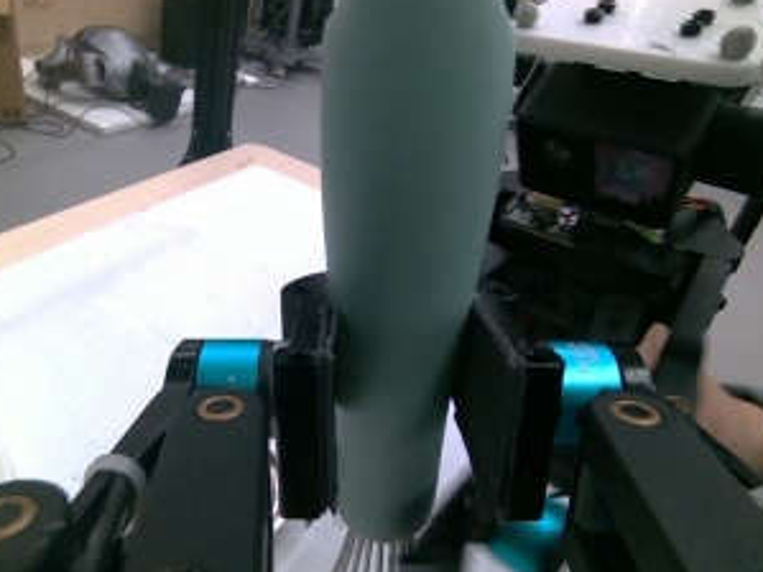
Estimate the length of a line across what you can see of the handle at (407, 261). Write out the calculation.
Physical size ~ 2.4 cm
Edges: (326, 257), (477, 265)
Apparent size = sqrt((477 - 326)**2 + (265 - 257)**2) = 151 px
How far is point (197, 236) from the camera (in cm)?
55.5
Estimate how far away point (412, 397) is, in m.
0.096
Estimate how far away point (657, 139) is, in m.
0.125
